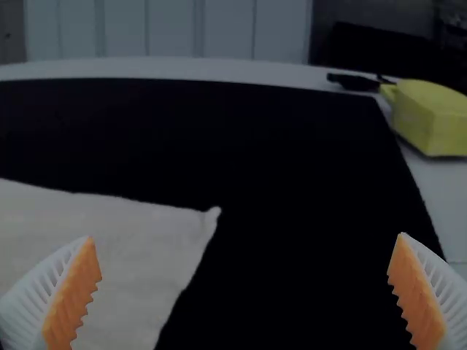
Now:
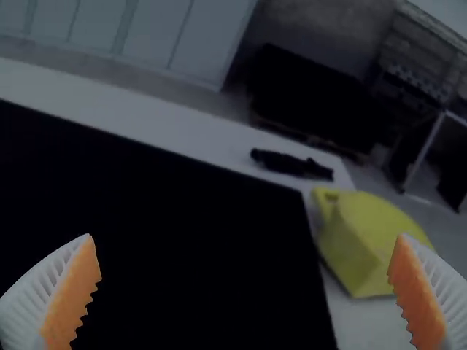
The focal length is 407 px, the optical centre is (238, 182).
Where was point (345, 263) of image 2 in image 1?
[413, 128]
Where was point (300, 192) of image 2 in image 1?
[373, 98]
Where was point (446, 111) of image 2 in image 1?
out of view
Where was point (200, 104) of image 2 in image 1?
hidden
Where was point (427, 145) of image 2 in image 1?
out of view
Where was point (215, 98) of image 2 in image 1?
hidden
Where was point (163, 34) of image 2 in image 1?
[238, 31]
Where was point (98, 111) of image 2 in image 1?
[192, 71]
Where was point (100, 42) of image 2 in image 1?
[180, 50]
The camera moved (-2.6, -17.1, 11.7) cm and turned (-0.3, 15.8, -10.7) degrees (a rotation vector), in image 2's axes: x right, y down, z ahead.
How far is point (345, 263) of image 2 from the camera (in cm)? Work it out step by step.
Same point in image 1: (413, 128)
Lens distortion: too large to triangulate
Depth by eye ≈ 55.6 cm
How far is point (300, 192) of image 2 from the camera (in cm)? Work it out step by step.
Same point in image 1: (373, 98)
Lens distortion: too large to triangulate
Depth by eye ≈ 75.2 cm
